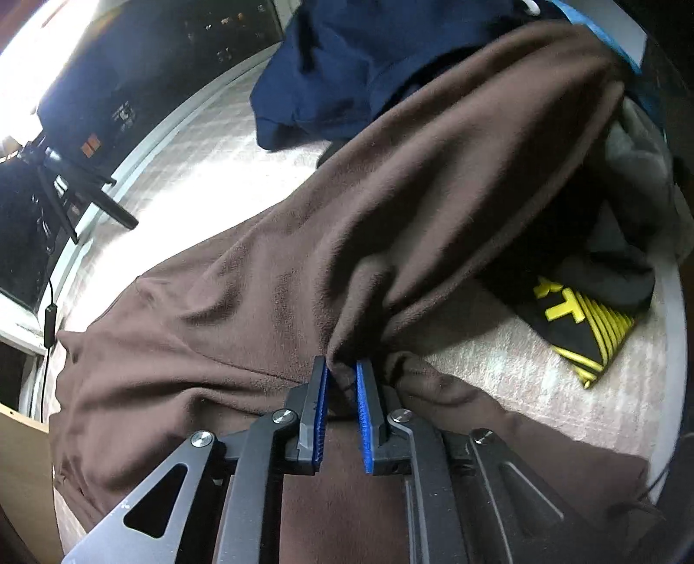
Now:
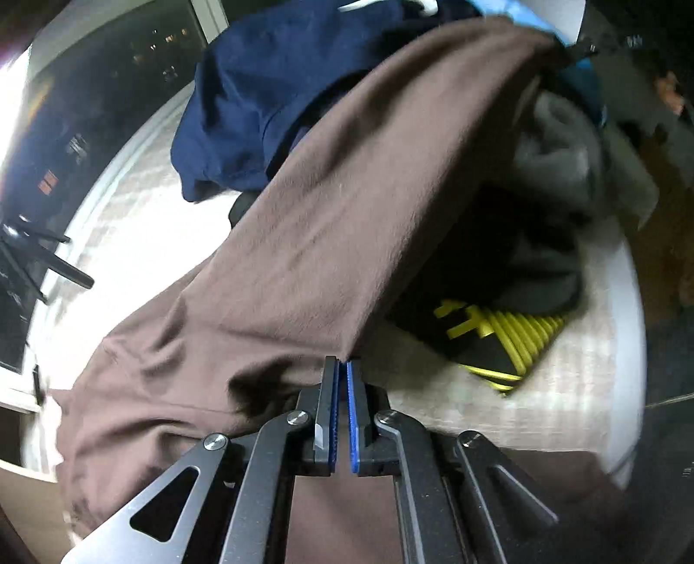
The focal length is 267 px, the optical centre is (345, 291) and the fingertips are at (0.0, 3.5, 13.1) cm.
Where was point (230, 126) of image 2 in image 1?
[327, 75]
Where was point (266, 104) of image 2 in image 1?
[375, 54]
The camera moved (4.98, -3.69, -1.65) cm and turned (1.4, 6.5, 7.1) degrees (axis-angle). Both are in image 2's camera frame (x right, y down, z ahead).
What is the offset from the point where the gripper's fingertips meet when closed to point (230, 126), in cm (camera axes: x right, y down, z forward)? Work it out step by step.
Same point in image 1: (327, 75)
Lens distortion: too large to triangulate
Depth by eye ≈ 21.4 cm
Right of the camera ≈ -11.6 cm
Down from the camera ≈ -16.6 cm
Offset = (right, down, depth) - fingertips = (-11.6, -16.6, 21.4) - (0.0, 3.5, 13.1) = (-11.6, -20.1, 8.3) cm
Between the fingers? no
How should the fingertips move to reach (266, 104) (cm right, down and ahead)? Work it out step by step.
Same point in image 1: (375, 54)
Lens distortion: too large to triangulate
Depth by eye ≈ 19.0 cm
Right of the camera ≈ -7.1 cm
Down from the camera ≈ -16.8 cm
Offset = (right, down, depth) - fingertips = (-7.1, -16.8, 19.0) - (0.0, 3.5, 13.1) = (-7.1, -20.3, 5.9) cm
Between the fingers? no
